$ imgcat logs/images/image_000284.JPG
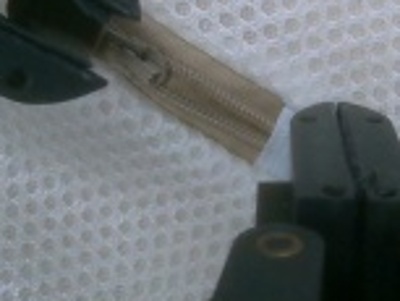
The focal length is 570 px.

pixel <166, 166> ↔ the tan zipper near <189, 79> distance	1.8 centimeters.
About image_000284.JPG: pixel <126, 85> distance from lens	11.6 centimeters.
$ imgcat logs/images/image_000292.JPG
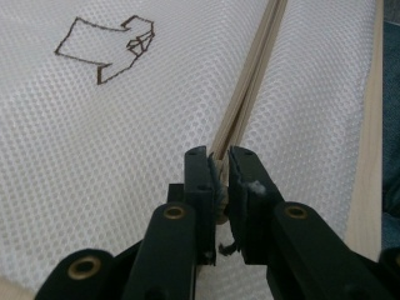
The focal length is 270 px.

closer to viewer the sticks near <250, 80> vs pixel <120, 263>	Pixel <120, 263>.
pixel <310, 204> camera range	14.8 centimeters.
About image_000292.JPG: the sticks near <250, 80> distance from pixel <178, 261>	13.9 centimeters.
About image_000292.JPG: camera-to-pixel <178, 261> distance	5.6 centimeters.
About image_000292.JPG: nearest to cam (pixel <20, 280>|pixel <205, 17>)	Pixel <20, 280>.
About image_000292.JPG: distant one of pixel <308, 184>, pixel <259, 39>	Pixel <259, 39>.
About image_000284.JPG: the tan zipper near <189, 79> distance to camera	11.3 centimeters.
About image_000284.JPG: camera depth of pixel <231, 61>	11.4 centimeters.
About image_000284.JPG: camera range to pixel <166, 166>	11.6 centimeters.
